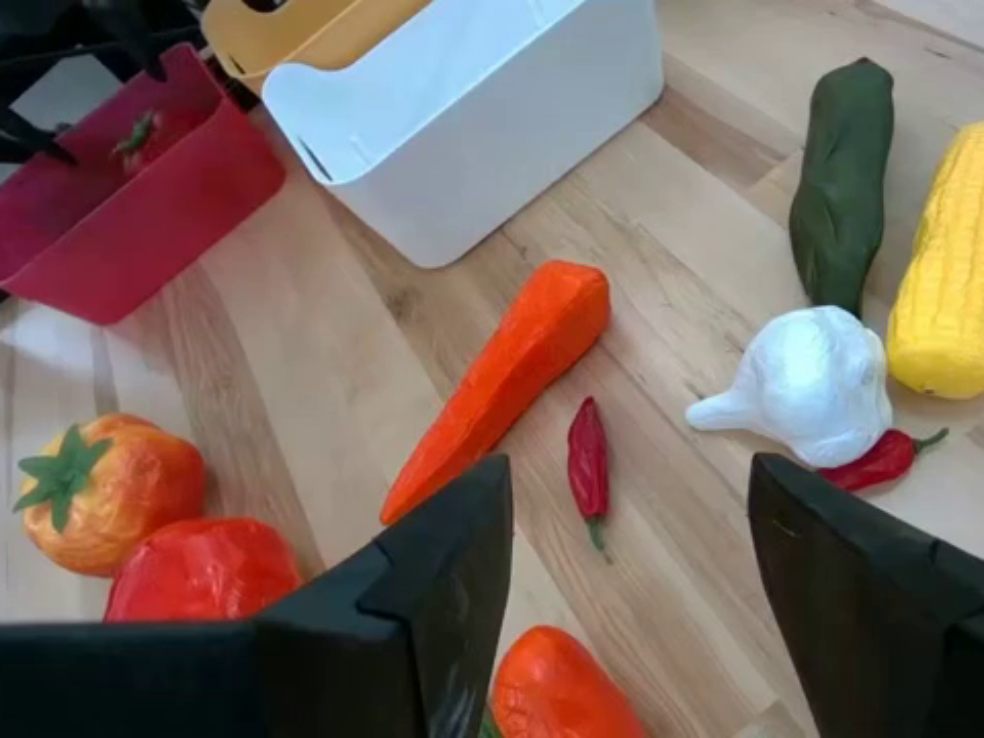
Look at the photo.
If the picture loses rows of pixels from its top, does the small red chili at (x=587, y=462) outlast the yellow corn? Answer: yes
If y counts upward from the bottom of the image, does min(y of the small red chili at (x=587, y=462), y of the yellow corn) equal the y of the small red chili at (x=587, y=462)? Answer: yes
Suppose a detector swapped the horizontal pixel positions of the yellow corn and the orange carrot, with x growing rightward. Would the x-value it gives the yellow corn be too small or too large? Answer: too small
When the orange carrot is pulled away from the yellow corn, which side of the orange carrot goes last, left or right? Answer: right
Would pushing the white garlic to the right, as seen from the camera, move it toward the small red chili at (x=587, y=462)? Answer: no
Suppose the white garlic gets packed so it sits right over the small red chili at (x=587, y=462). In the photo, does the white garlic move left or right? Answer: left
